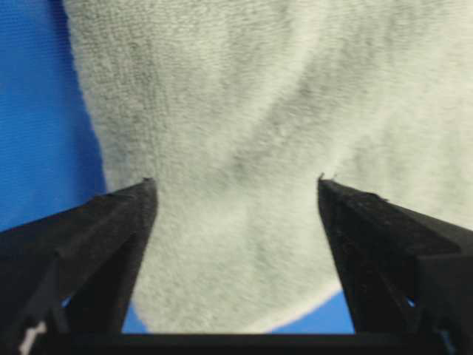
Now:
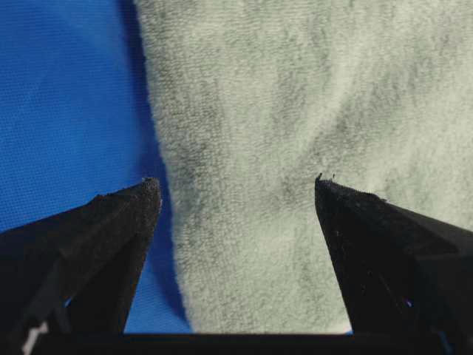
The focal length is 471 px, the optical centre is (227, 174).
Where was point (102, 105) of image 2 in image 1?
[18, 72]
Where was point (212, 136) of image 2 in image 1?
[145, 108]
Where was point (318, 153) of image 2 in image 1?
[276, 122]
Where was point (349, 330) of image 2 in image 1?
[310, 310]
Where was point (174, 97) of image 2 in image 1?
[101, 63]
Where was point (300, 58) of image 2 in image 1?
[254, 12]
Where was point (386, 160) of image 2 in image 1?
[355, 127]
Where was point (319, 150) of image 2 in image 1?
[278, 119]
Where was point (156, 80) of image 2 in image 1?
[79, 43]
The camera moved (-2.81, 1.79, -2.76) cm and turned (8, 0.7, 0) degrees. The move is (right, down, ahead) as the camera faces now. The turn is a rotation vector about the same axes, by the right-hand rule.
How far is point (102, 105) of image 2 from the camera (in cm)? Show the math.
In image 1: (18, 72)
Lens distortion: small
Corrected for the turn = (18, 72) rotated by (-8, -0.7, 0) degrees = (15, 139)
Parallax in x = 15 − 102 = -87 px
Pixels from centre = 15 − 227 = -212 px
Depth = (focal length × move right − pixels from centre × move ahead) ÷ parallax = (471 × (-2.81) − (-212) × (-2.76)) ÷ (-87) = (-1323.51 − 585.12) ÷ (-87) = -1908.63 ÷ (-87) = 21.9 cm
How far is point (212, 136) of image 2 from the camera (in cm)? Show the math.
In image 1: (145, 108)
Lens distortion: small
Corrected for the turn = (145, 108) rotated by (-8, -0.7, 0) degrees = (140, 174)
Parallax in x = 140 − 212 = -72 px
Pixels from centre = 140 − 227 = -87 px
Depth = (focal length × move right − pixels from centre × move ahead) ÷ parallax = (471 × (-2.81) − (-87) × (-2.76)) ÷ (-72) = (-1323.51 − 240.12) ÷ (-72) = -1563.63 ÷ (-72) = 21.7 cm
